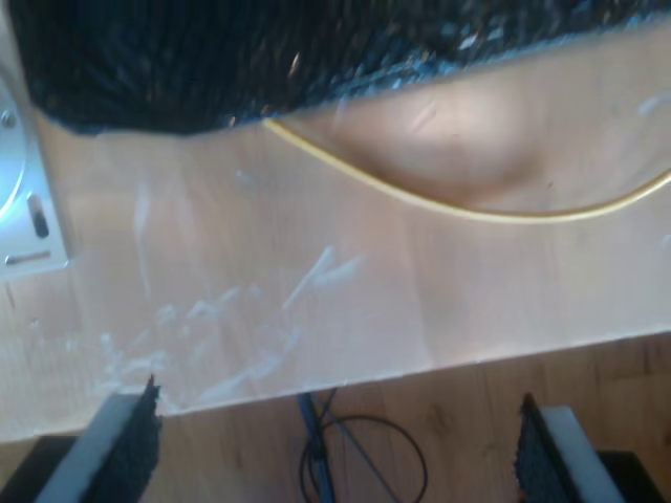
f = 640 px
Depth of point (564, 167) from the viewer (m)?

I'd say 0.384 m.

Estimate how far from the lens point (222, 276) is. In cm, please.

41.8 cm or so.

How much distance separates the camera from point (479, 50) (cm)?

Close to 35.6 cm.

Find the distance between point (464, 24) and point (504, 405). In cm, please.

Straight line: 106.0 cm.

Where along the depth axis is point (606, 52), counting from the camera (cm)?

Point (606, 52) sits about 36.5 cm away.

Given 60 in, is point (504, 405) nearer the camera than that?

yes

